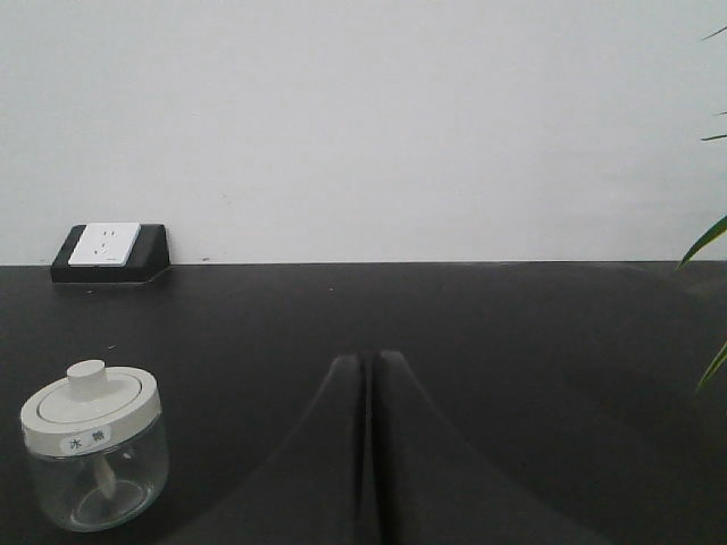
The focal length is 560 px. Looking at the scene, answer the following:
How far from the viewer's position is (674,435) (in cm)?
44.7

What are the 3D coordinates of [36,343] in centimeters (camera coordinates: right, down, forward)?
(-37.6, 10.4, 65.1)

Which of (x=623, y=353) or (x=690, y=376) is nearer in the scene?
(x=690, y=376)

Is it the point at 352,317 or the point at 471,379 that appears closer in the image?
the point at 471,379

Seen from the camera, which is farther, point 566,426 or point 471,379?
point 471,379

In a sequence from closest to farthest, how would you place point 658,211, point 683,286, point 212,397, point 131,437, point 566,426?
1. point 131,437
2. point 566,426
3. point 212,397
4. point 683,286
5. point 658,211

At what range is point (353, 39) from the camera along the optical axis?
0.81 m

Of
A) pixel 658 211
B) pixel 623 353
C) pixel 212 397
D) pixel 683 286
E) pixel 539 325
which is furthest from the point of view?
pixel 658 211

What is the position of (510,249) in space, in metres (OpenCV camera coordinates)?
(0.231, -0.007, 0.890)

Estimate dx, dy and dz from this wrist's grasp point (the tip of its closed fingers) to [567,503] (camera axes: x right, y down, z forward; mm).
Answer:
(135, 137, 257)

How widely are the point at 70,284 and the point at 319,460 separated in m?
0.88

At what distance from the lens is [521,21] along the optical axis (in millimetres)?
791

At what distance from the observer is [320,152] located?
2.838 ft

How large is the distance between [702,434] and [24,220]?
0.98 m

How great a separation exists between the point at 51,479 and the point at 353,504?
354 mm

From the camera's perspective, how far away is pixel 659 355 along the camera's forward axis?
578 mm

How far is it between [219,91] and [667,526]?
0.76 metres

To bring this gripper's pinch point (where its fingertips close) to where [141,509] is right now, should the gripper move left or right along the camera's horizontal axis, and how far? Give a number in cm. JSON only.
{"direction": "left", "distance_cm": 13.9}

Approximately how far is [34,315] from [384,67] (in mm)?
582

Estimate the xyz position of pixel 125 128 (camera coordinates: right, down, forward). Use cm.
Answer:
(-37.0, -19.3, 87.6)

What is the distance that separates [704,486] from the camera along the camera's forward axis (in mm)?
389

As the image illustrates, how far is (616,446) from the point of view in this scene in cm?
43.5

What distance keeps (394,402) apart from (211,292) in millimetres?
732

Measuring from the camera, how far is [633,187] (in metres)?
0.85

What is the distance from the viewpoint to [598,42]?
2.609 feet

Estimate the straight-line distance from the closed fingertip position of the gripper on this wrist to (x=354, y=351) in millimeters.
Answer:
491

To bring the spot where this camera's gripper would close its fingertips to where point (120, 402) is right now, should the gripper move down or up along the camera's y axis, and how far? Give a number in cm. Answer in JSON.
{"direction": "down", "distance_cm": 6.6}
